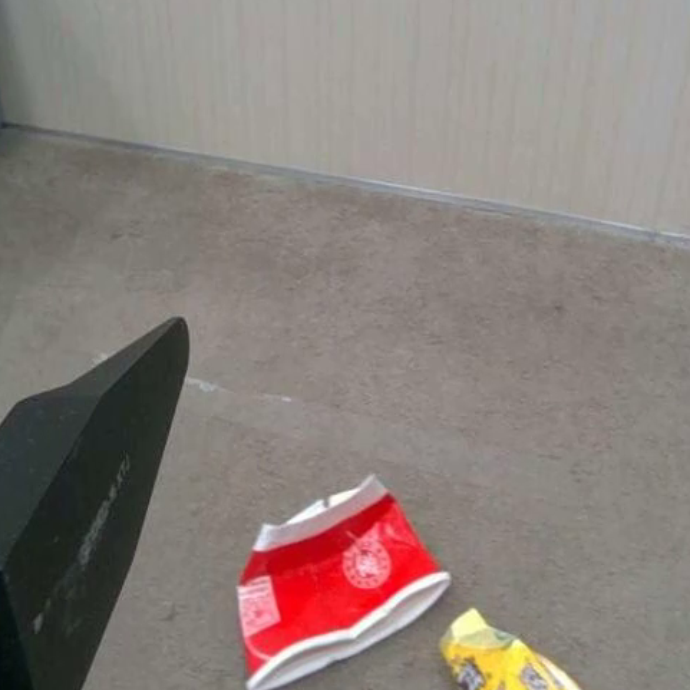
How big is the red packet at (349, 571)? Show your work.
Physical span ≈ 15.6 cm
Edge pixels: (239, 623), (419, 539)
Apparent span = √((419 − 239)² + (623 − 539)²) = 199 px
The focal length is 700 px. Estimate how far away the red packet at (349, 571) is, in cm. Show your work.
Distance = focal length × physical span / apparent span = 700 × 15.6 / 199 = 54.9 cm
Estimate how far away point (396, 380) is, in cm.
78.0
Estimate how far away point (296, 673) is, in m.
0.53
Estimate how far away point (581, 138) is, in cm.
101.9
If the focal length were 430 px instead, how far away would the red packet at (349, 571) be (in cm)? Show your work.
Distance = focal length × physical span / apparent span = 430 × 15.6 / 199 = 33.7 cm
